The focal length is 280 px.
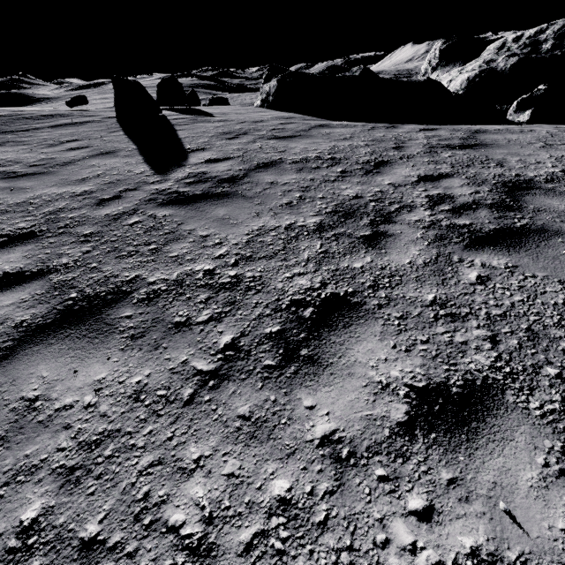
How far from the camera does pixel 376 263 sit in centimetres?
288

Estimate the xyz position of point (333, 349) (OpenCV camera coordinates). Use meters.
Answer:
(0.37, 0.49, 2.07)

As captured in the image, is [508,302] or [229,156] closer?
[508,302]

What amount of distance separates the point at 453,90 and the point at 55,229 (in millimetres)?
20202

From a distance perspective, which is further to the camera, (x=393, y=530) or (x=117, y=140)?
(x=117, y=140)

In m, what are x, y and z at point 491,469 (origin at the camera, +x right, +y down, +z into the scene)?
(1.06, 0.95, 1.44)

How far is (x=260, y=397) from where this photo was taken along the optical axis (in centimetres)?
181

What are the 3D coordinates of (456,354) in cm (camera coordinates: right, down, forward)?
(122, 51, 198)

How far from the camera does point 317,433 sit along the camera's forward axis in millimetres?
1617

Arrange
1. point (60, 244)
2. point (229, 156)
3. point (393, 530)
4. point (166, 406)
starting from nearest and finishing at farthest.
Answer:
point (393, 530) → point (166, 406) → point (60, 244) → point (229, 156)

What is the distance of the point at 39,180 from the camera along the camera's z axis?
540 centimetres

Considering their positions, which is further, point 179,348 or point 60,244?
point 60,244

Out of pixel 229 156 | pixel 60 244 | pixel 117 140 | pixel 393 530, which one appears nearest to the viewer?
pixel 393 530

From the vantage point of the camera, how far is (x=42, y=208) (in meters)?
4.35

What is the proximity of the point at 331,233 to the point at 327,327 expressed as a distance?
4.99 ft

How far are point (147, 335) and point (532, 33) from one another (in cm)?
2372

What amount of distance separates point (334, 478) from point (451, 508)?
0.55m

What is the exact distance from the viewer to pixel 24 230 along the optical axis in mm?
3814

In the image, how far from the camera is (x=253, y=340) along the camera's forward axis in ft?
7.14

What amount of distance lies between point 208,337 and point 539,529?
2.08 metres

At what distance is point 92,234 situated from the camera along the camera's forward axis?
3.66m

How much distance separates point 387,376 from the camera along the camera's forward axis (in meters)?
1.88

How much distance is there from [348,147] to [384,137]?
1.44 meters
